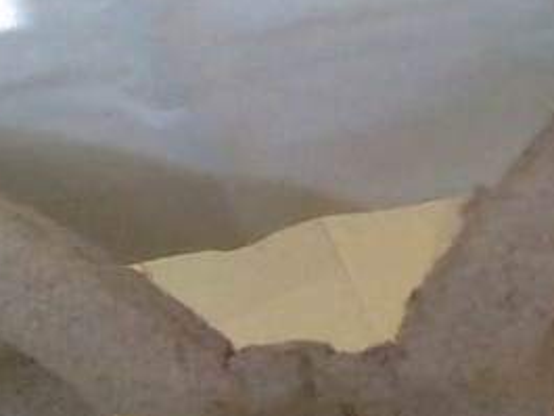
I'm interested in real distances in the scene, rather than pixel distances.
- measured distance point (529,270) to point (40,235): 37 mm
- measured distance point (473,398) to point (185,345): 22 mm
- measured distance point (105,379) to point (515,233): 33 mm
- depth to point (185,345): 62 mm
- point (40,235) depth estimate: 64 mm
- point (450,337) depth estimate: 61 mm
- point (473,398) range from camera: 61 mm
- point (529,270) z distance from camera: 60 mm
